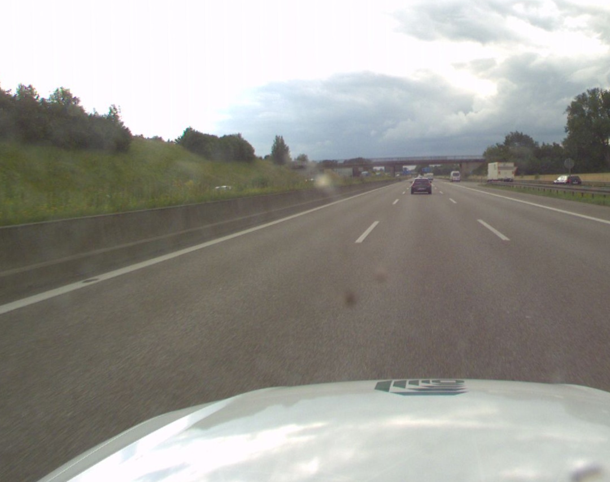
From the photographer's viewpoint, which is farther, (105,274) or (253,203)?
(253,203)

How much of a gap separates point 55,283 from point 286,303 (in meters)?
4.30

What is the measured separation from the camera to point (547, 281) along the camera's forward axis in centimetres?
741

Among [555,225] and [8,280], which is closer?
[8,280]

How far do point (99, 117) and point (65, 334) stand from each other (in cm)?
7631

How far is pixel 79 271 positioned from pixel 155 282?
178 centimetres

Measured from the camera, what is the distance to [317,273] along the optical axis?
29.7 feet

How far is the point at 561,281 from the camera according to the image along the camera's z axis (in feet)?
24.3

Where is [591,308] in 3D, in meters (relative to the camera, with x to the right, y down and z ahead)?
(3.24, 0.78, 5.80)

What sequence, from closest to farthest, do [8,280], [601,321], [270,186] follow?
[601,321]
[8,280]
[270,186]

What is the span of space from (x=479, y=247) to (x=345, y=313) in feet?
19.4

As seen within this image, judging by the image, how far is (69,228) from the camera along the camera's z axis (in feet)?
33.5

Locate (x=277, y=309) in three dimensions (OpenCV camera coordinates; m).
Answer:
(-0.25, 0.76, 6.74)

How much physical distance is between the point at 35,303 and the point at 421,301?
5.03 m

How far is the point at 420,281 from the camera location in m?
7.91

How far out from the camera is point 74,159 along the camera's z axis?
66.6 m

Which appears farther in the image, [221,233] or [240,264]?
[221,233]

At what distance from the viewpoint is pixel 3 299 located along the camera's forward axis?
8.44 meters

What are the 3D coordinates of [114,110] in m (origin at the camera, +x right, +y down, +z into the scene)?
(-25.72, -18.40, 81.91)

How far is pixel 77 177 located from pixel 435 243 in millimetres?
55529

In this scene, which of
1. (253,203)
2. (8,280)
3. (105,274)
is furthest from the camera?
(253,203)

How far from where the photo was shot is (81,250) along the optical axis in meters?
10.4

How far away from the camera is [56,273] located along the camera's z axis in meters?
9.63
